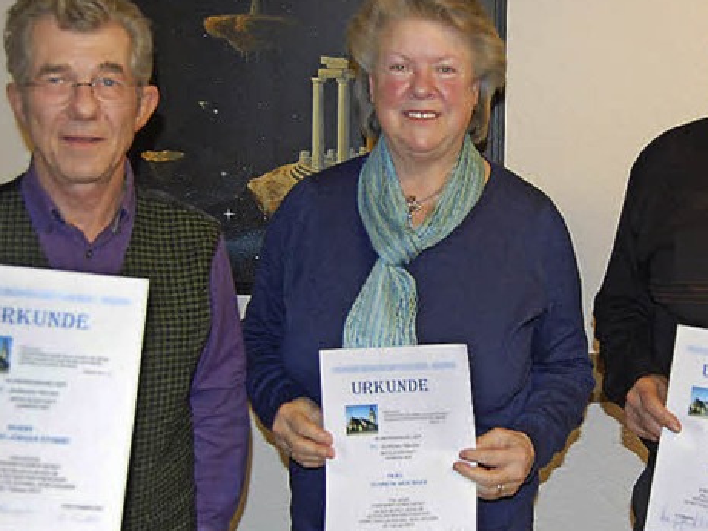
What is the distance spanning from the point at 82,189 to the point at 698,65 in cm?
175

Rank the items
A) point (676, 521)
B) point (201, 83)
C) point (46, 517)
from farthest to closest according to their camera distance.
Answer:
point (201, 83) > point (676, 521) > point (46, 517)

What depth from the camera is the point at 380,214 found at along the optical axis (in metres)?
1.94

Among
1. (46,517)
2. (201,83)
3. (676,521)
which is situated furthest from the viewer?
(201,83)

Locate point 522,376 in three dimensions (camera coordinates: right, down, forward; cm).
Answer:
(33, 22, 192)

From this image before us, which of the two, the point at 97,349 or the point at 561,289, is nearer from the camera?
the point at 97,349

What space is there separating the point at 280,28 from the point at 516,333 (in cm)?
132

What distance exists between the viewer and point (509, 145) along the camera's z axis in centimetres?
277

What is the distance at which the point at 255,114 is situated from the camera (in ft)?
9.36

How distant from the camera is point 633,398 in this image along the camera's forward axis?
78.3 inches

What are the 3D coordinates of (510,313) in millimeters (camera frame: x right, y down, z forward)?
(300, 92, 1886)

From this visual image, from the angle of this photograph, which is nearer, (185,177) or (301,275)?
(301,275)

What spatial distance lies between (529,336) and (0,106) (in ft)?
6.15

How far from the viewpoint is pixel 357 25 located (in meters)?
2.01

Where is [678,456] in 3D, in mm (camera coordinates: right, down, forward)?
(625, 369, 1880)

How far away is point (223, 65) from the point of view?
2.86 meters

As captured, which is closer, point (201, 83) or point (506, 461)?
point (506, 461)

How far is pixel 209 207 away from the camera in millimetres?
2889

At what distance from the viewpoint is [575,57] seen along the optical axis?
273 cm

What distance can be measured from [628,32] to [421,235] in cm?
117

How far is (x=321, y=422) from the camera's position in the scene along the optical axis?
1.85 metres

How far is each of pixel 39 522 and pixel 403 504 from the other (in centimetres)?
63

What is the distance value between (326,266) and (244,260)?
988mm
